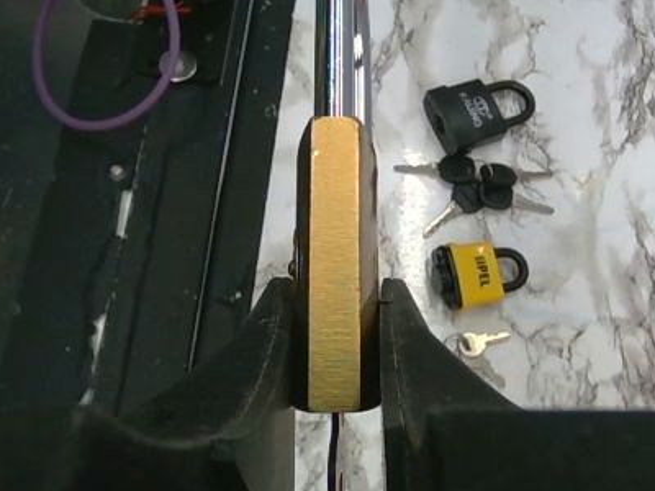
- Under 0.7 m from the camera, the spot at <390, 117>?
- Yes
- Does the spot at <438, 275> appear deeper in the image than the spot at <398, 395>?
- Yes
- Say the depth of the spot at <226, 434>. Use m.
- Roughly 0.076 m
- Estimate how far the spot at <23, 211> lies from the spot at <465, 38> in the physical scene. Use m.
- Roughly 0.381 m
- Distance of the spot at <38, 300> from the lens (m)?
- Roughly 0.465 m
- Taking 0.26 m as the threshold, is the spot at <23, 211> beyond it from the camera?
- Yes
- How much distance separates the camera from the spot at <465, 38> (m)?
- Roughly 0.545 m
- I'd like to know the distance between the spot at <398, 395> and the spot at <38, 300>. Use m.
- Roughly 0.437 m
